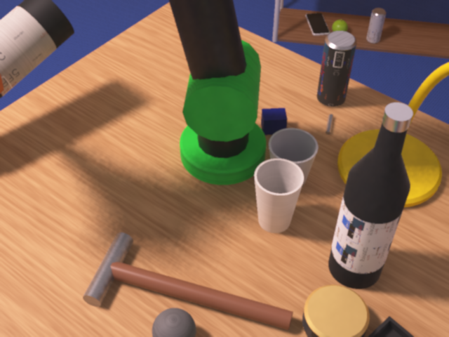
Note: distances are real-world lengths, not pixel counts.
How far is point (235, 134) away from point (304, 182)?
6.03 inches

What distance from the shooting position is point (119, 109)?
112.4cm

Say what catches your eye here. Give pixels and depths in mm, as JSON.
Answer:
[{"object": "can", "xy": [335, 313], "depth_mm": 810}, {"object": "bottle", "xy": [372, 205], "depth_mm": 741}]

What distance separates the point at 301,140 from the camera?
98.8cm

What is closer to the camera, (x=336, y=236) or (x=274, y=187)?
(x=336, y=236)

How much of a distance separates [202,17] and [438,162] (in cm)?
46.9

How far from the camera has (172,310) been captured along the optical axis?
0.791m

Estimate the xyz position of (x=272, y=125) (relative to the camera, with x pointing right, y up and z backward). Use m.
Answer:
(0.082, 0.074, -1.066)

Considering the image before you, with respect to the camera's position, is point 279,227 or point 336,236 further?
point 279,227

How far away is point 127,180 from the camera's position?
1.009m

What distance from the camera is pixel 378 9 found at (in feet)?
7.842

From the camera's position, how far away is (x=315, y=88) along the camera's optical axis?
116.7 cm

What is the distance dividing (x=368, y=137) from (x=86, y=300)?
1.742 ft

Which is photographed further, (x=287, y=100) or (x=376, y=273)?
(x=287, y=100)

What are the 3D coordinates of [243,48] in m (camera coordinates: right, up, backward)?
(0.029, 0.179, -0.935)

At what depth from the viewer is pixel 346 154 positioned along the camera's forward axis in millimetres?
1026

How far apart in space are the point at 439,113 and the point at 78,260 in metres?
1.662

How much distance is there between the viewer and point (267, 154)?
1051 mm
